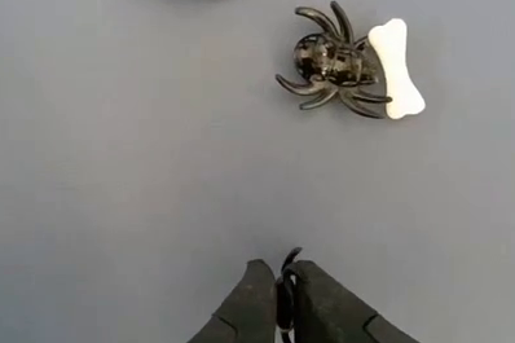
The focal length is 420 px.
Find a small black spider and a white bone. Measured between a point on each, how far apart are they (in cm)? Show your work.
Small black spider: at (334, 69), depth ≈ 11.2 cm
White bone: at (386, 36), depth ≈ 11.1 cm
Offset in the image plane ≈ 1.6 cm
Depth offset = 11.2 - 11.1 = 0.1 cm
Straight-line distance = √(offset in the image plane² + depth offset²) = √(1.6² + 0.1²) = 1.6 cm
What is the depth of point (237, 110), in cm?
11.5
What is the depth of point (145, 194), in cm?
11.6
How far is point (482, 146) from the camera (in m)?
0.12
